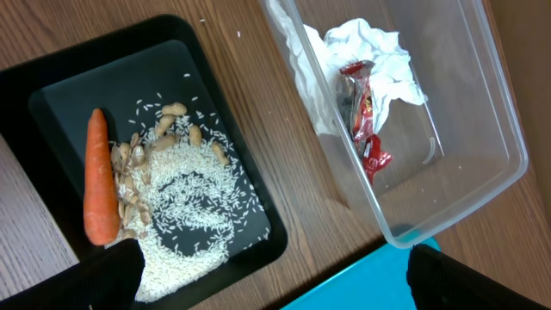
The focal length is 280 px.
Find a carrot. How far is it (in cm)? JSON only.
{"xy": [102, 220], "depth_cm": 26.9}
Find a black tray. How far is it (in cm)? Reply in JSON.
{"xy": [52, 164], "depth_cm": 27.7}
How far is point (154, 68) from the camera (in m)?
0.297
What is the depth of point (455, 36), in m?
0.309
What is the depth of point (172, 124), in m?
0.303
